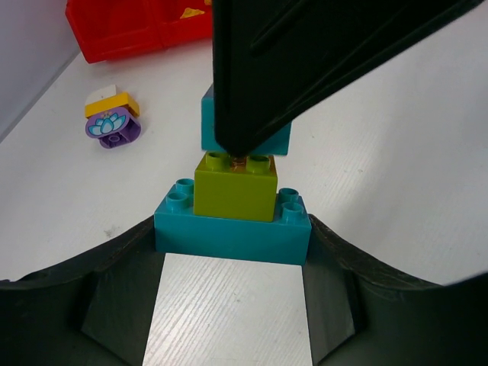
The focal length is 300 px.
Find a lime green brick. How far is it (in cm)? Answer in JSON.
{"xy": [232, 188], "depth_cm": 11.4}
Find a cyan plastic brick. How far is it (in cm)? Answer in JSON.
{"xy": [184, 232], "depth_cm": 12.1}
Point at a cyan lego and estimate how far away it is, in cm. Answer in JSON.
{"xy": [277, 145], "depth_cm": 10.6}
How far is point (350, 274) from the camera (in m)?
0.08
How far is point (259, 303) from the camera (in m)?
0.30
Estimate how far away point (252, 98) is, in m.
0.09
